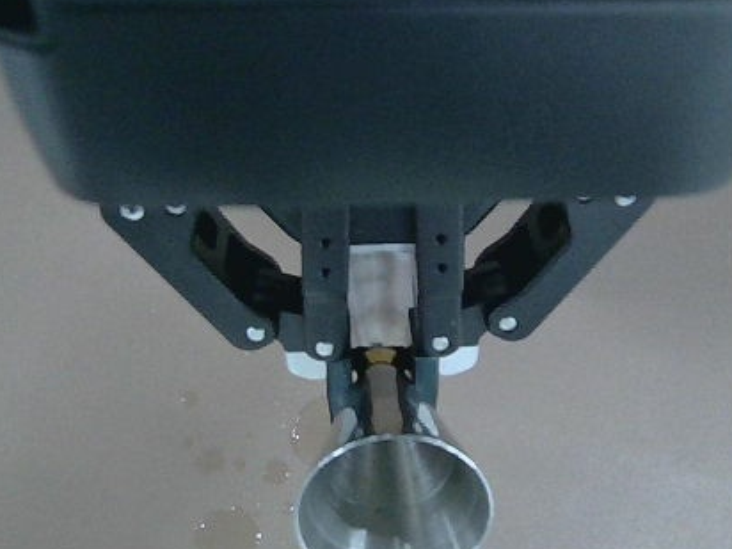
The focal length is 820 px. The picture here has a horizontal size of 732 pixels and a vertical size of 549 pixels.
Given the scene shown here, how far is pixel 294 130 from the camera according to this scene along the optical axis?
94 mm

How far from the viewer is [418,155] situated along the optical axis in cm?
9.6

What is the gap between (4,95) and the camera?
37.3 centimetres

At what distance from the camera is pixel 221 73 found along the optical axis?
90 millimetres

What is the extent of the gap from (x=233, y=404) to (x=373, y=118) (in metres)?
0.313

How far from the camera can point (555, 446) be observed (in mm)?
399

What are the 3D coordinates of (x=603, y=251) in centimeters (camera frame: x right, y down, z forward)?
(6.5, -0.6, 22.4)

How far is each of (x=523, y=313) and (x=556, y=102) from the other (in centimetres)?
15.1

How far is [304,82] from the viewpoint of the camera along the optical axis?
91mm

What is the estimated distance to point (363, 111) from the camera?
93 millimetres

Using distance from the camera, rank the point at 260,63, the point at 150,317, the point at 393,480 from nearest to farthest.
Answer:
the point at 260,63 < the point at 393,480 < the point at 150,317

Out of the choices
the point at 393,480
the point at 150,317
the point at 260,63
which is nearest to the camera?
the point at 260,63

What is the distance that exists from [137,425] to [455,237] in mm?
234

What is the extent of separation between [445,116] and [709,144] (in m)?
0.032

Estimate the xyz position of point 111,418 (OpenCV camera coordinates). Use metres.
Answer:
(-0.119, 0.068, 0.386)

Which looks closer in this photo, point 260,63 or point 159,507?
point 260,63

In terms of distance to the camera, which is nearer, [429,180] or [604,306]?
[429,180]

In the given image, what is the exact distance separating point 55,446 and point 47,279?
0.078m

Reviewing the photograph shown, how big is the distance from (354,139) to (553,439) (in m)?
0.333

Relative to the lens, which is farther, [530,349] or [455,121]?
[530,349]

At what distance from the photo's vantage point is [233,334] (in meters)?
0.231

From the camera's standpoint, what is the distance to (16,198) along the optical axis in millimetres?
376

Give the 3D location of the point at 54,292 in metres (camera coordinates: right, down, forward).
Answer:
(-0.143, 0.008, 0.380)
